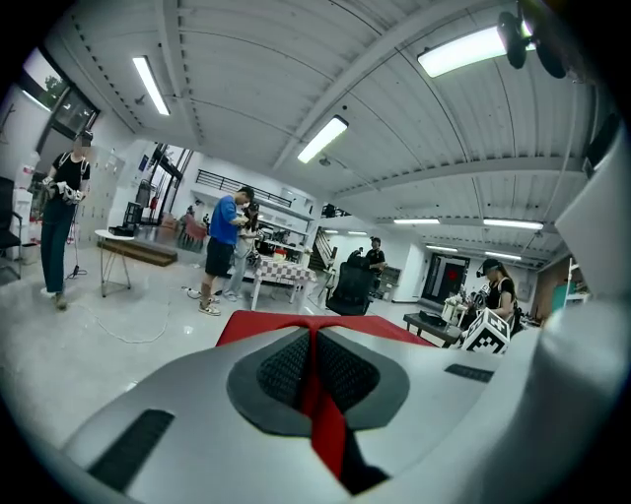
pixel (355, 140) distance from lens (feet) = 6.2
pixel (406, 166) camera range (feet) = 6.7
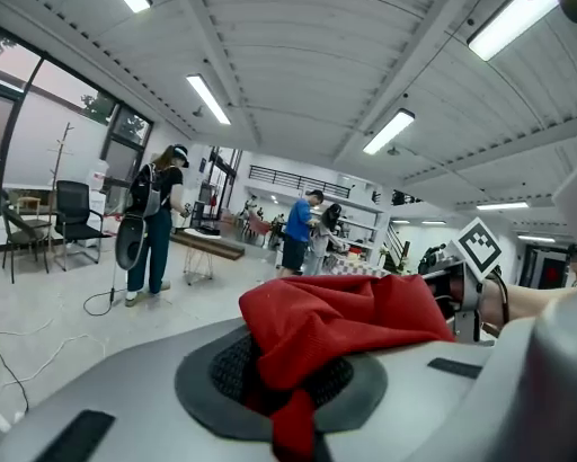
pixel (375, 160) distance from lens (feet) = 11.2
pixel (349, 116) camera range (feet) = 7.3
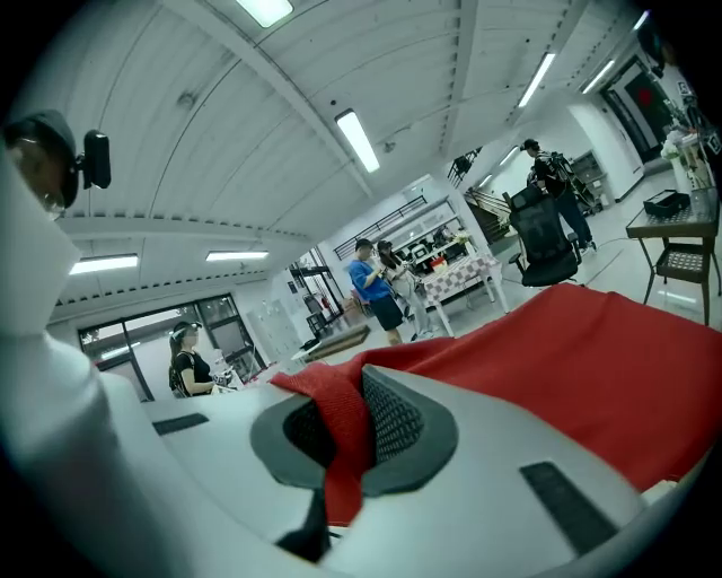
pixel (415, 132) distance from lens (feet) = 7.1
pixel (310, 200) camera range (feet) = 9.1
